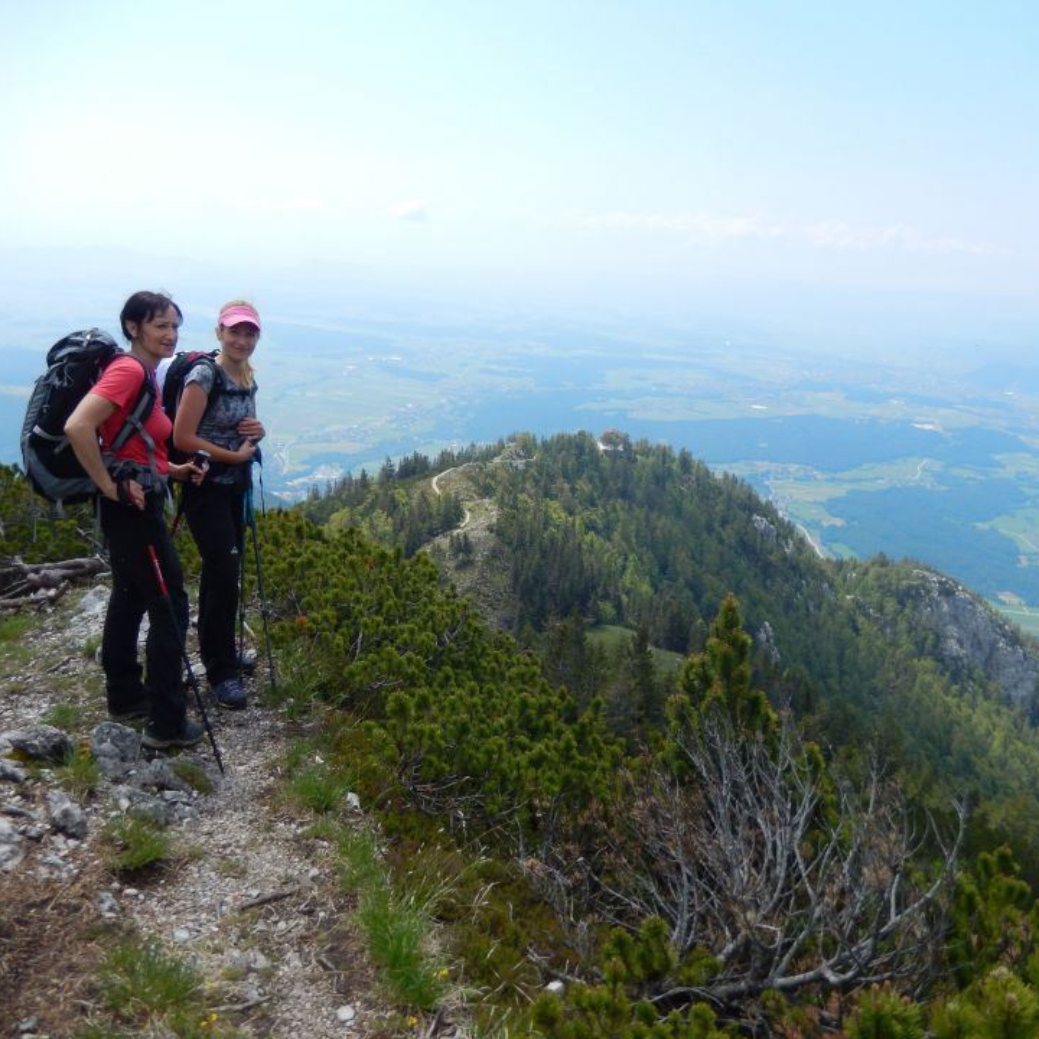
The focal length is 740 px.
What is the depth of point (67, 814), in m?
4.68
